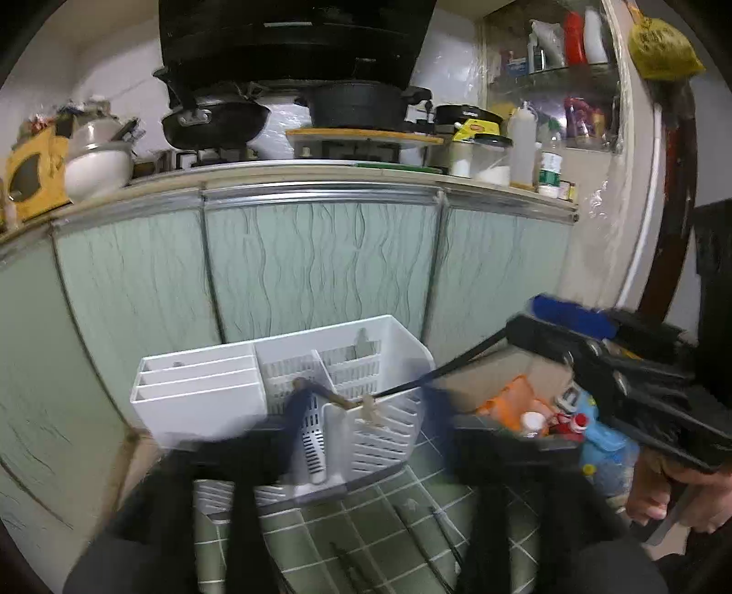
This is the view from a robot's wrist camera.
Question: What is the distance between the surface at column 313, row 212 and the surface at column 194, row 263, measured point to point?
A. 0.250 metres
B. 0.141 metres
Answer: A.

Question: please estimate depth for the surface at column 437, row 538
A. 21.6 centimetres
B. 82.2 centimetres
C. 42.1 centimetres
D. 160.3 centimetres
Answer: A.

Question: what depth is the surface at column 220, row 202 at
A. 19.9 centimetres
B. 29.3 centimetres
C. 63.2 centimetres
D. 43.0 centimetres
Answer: D.

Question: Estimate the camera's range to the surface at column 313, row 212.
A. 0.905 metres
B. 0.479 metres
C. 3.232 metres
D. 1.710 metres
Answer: B.

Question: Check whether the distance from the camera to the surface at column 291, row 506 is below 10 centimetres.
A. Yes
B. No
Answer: B.

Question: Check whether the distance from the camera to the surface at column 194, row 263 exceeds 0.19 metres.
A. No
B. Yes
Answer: B.

